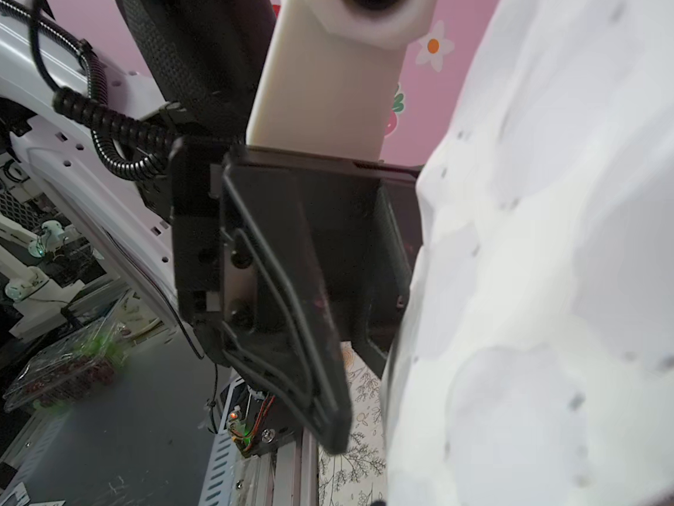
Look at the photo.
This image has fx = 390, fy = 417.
1. gripper aperture needed for the small fruit box at 81,361 in m? Tell me briefly.
0.109 metres
2. What's the distance to the small fruit box at 81,361 from the camera position in m? Answer in a sentence.
It's roughly 0.666 metres from the lens.
